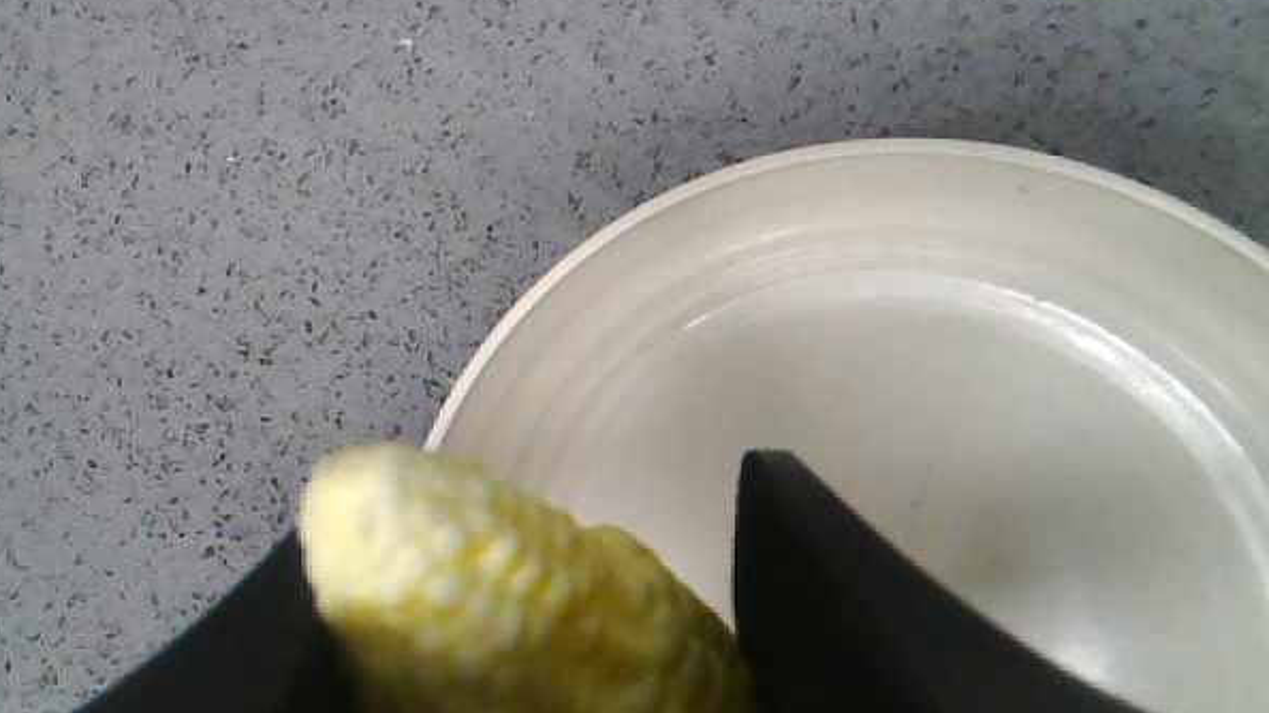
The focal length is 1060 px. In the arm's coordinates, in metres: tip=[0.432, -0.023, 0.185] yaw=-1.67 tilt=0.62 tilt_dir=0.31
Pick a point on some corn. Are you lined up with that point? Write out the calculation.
Corn: pixel (545, 677)
Spot straight below the gripper: (565, 530)
Error right in the image ~ 0.005 m
Error up in the image ~ -0.011 m
Image right, in the arm's axes = (cos(yaw), sin(yaw)) = (cos(-1.67), sin(-1.67)) = (-0.099, -0.995)
Image up, in the arm's axes = (-sin(yaw), cos(yaw)) = (0.995, -0.099)
Move = error right * image right + error up * image up = 0.005 * (-0.099, -0.995) + (-0.011) * (0.995, -0.099) = (-0.011, -0.004) m
Goal = tip + move = (0.432, -0.023) + (-0.011, -0.004) = (0.421, -0.027) m
Distance to move = sqrt((-0.011)**2 + (-0.004)**2) = 0.012 m
Lined up (within 0.02 m)? 0.012 < 0.02, so yes
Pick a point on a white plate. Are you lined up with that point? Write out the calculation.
White plate: pixel (1009, 346)
Spot straight below the gripper: (565, 530)
Error right in the image ~ 0.063 m
Error up in the image ~ 0.030 m
Image right, in the arm's axes = (cos(yaw), sin(yaw)) = (cos(-1.67), sin(-1.67)) = (-0.099, -0.995)
Image up, in the arm's axes = (-sin(yaw), cos(yaw)) = (0.995, -0.099)
Move = error right * image right + error up * image up = 0.063 * (-0.099, -0.995) + 0.030 * (0.995, -0.099) = (0.024, -0.066) m
Goal = tip + move = (0.432, -0.023) + (0.024, -0.066) = (0.456, -0.089) m
Distance to move = sqrt(0.024**2 + (-0.066)**2) = 0.070 m
Lined up (within 0.02 m)? 0.070 >= 0.02, so no
